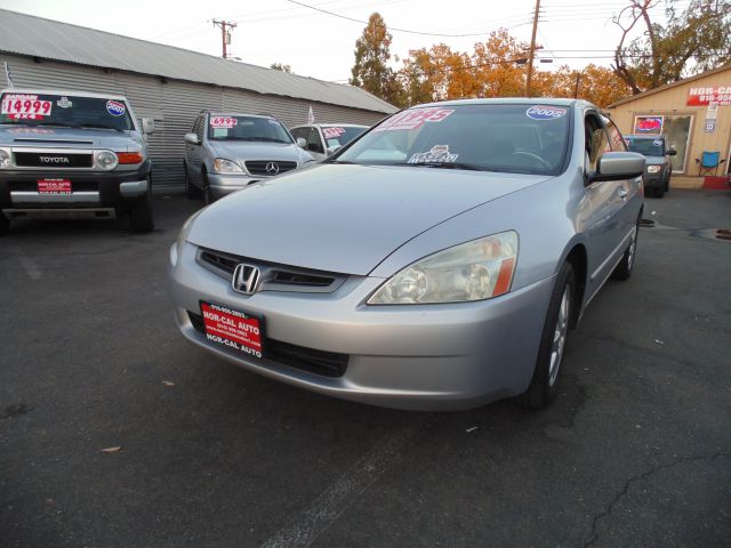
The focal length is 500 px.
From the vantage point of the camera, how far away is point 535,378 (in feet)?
7.11

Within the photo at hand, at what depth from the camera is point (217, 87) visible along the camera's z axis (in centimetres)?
1326

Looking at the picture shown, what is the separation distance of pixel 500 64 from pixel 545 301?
38570 mm

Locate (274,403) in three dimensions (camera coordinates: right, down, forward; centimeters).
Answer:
(-43, 62, 238)

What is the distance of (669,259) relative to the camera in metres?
5.79

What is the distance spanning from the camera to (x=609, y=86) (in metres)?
39.0

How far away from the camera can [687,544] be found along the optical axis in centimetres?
161

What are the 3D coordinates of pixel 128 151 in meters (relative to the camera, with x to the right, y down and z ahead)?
(-2.71, -1.41, 5.75)

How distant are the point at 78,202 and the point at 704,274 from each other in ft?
21.7

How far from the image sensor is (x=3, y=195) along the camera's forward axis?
5.17 m

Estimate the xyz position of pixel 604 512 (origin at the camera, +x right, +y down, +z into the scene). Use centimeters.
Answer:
(83, 83, 175)

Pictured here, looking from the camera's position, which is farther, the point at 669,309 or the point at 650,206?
the point at 650,206

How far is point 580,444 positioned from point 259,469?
4.37 feet

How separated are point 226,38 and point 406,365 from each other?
136ft

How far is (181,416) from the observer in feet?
7.48

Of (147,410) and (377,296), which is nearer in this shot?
(377,296)

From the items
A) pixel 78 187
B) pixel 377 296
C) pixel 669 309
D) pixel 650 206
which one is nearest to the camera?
pixel 377 296

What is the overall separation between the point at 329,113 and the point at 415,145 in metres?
15.5

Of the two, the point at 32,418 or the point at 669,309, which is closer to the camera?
the point at 32,418

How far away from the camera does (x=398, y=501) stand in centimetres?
178

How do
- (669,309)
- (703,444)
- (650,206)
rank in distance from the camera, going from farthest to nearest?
(650,206), (669,309), (703,444)

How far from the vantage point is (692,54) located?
25375 millimetres

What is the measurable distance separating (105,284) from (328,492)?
325cm
